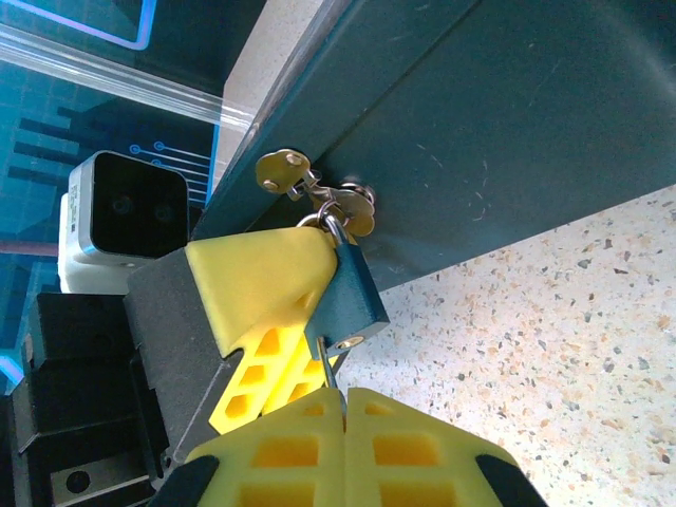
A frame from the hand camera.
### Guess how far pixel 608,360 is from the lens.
0.131m

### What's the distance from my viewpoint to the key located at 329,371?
0.115m

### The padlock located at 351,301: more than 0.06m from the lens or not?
yes

